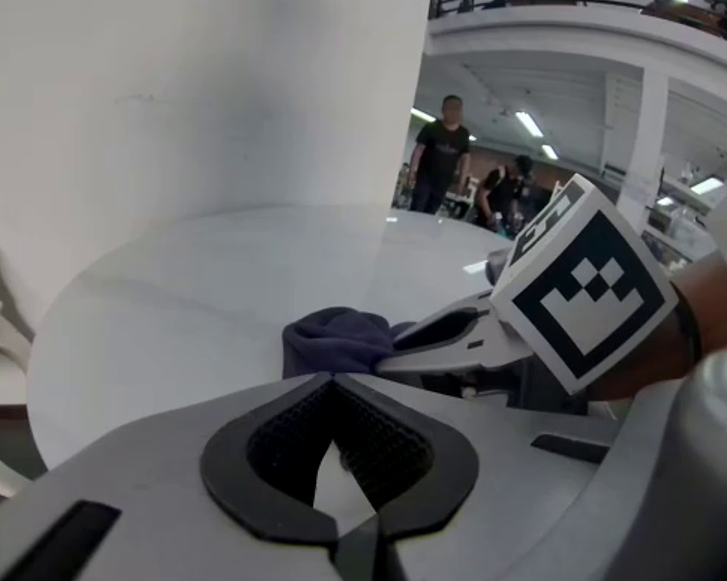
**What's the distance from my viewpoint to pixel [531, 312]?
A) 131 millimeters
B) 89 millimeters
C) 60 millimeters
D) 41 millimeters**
B

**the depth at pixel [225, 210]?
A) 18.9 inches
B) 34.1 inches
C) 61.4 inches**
A

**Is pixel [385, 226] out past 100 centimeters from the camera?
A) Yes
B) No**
B

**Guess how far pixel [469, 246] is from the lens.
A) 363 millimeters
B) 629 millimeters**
B

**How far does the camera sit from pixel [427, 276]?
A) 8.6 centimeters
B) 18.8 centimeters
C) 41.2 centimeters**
C

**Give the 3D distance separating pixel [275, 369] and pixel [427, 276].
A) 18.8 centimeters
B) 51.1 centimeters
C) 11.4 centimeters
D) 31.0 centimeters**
D

